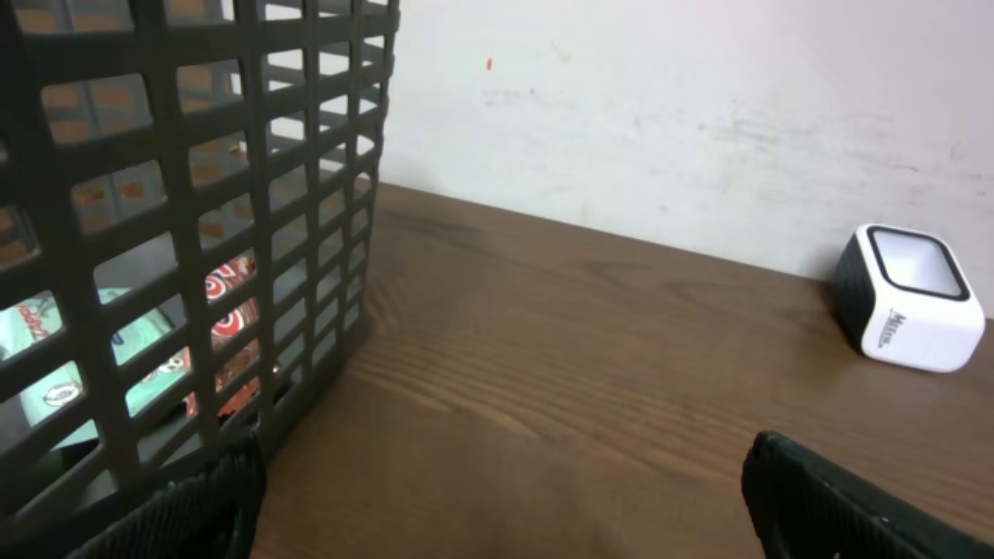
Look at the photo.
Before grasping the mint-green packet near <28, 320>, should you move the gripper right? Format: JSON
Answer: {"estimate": false}
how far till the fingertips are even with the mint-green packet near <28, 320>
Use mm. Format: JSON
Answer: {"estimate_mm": 166}
